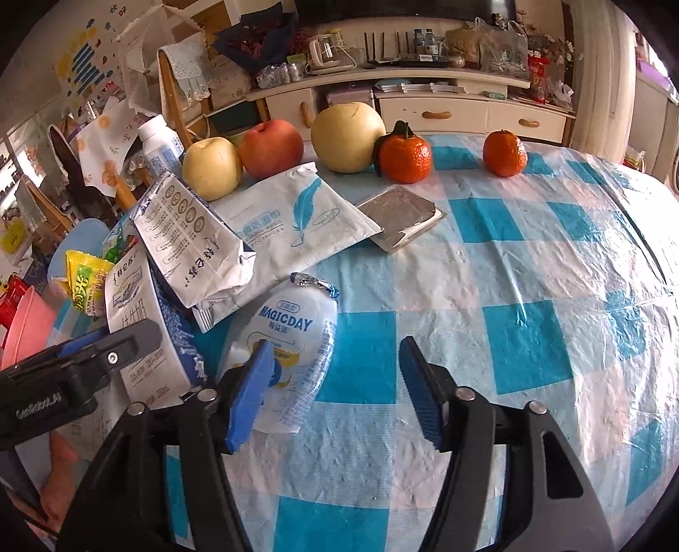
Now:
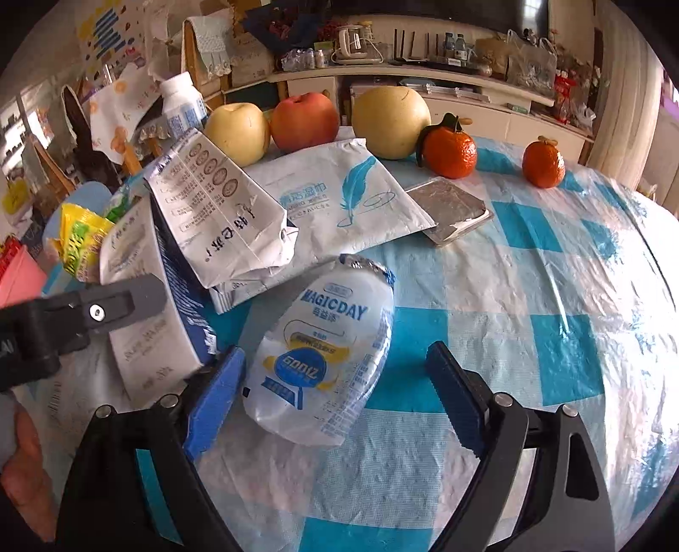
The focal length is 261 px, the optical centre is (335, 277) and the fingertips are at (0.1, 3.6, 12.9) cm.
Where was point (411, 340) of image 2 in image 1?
[361, 342]
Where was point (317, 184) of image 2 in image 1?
[272, 211]
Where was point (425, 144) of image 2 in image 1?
[380, 155]
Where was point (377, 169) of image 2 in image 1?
[322, 190]
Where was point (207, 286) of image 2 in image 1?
[189, 306]
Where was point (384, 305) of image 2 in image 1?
[327, 317]
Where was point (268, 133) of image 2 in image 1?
[240, 163]
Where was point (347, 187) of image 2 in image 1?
[298, 211]
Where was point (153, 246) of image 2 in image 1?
[149, 284]
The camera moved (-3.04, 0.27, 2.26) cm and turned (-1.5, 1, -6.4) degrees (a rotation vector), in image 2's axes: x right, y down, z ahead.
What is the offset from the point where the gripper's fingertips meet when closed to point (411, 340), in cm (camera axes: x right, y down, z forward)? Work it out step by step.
Match in image 1: (361, 342)
Lens distortion: small
Corrected for the turn = (361, 342) rotated by (1.5, -1, 6.4) degrees = (349, 337)
Disparity in x = 349 - 411 = -62 px
Pixels from centre = 349 - 335 = 14 px
Depth = (focal length * move right - pixels from centre * move ahead) / disparity = (261 * (-3.04) - 14 * 2.26) / (-62) = (-793.44 - 31.64) / (-62) = -825.08 / (-62) = 13.3 cm
Right of the camera ≈ 4.1 cm
Down from the camera ≈ 3.4 cm
Offset = (right, down, depth) - fingertips = (4.1, 3.4, 13.3) - (0.1, 3.6, 12.9) = (4.0, -0.2, 0.4) cm
Between the fingers? maybe
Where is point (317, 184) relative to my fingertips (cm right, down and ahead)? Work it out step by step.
Match in image 1: (272, 211)
Lens distortion: small
Corrected for the turn = (272, 211) rotated by (1.5, -1, 6.4) degrees = (275, 196)
Disparity in x = 275 - 317 = -42 px
Pixels from centre = 275 - 335 = -60 px
Depth = (focal length * move right - pixels from centre * move ahead) / disparity = (261 * (-3.04) - (-60) * 2.26) / (-42) = (-793.44 - (-135.6)) / (-42) = -657.84 / (-42) = 15.7 cm
Right of the camera ≈ -1.1 cm
Down from the camera ≈ -5.8 cm
Offset = (right, down, depth) - fingertips = (-1.1, -5.8, 15.7) - (0.1, 3.6, 12.9) = (-1.2, -9.4, 2.8) cm
Between the fingers? no
